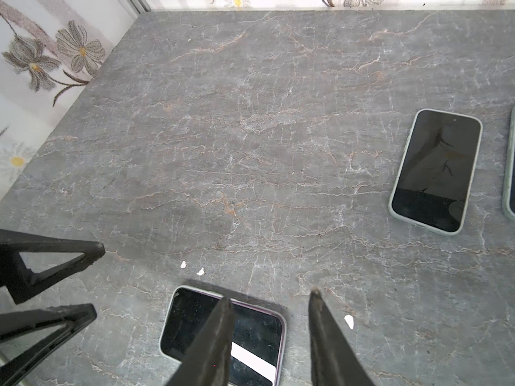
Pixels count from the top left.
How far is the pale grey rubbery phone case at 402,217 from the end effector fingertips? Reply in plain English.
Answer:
The pale grey rubbery phone case at 402,217 sits 0.240 m from the gripper's fingertips.
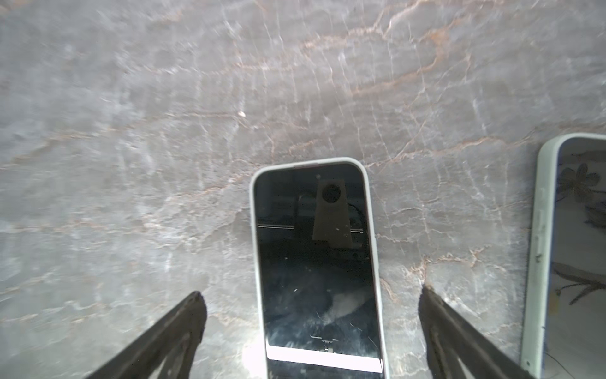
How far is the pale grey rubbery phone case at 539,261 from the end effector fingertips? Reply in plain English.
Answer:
The pale grey rubbery phone case at 539,261 sits 0.137 m from the gripper's fingertips.
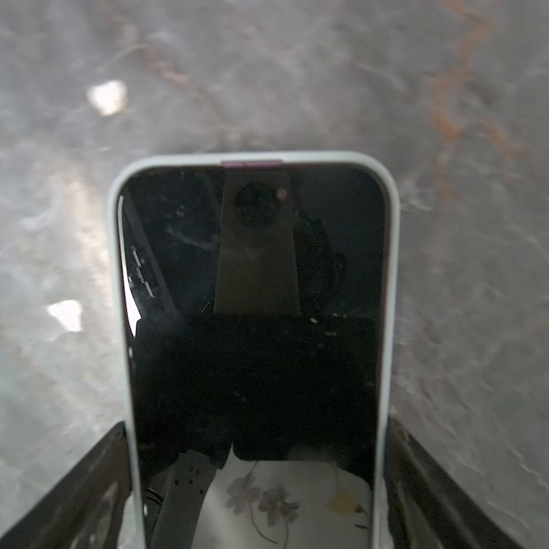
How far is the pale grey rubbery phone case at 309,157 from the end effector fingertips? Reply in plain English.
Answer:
The pale grey rubbery phone case at 309,157 sits 0.080 m from the gripper's fingertips.
